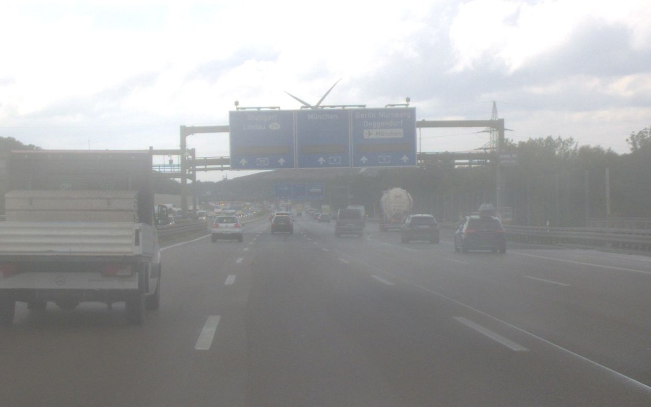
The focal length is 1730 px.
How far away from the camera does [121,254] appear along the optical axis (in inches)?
779

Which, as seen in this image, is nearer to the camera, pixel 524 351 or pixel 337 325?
pixel 524 351

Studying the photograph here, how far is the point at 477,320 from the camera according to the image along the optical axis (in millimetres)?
23806

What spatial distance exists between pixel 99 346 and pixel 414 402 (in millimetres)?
6790

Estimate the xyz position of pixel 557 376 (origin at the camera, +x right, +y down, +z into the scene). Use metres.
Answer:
(2.15, 1.59, 16.05)

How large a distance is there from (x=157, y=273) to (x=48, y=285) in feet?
9.16

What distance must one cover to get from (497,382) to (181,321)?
852 centimetres

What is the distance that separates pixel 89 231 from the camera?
780 inches

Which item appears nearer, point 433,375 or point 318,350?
point 433,375

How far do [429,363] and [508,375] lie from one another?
57.6 inches

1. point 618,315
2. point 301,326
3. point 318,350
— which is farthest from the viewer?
point 618,315

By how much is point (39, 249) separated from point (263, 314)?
18.3 ft

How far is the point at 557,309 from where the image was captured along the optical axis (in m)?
26.6

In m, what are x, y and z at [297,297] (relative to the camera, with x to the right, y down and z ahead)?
(-0.49, 1.59, 29.64)

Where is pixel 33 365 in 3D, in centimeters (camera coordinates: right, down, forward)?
(-281, 155, 1656)

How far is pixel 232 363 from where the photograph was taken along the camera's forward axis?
17.0 m

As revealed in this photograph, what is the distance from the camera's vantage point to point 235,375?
15703mm

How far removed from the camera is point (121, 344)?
19244 mm

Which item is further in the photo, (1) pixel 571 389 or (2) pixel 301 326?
(2) pixel 301 326

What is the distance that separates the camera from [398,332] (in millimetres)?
21432

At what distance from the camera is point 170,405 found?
13267 millimetres

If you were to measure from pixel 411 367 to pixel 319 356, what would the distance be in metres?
1.12

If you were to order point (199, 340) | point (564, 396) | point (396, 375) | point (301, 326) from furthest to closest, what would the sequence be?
point (301, 326) > point (199, 340) > point (396, 375) > point (564, 396)
